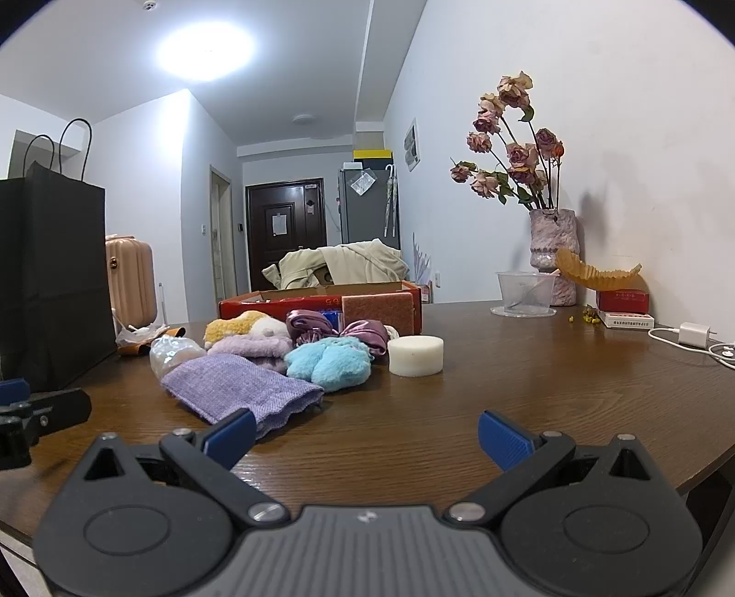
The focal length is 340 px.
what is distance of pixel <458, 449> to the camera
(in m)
0.209
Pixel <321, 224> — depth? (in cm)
480.1
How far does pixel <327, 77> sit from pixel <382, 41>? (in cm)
95.2
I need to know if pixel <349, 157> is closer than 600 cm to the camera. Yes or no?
Yes.
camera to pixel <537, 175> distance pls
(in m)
0.691
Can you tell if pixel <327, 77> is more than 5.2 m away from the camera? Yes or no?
No.
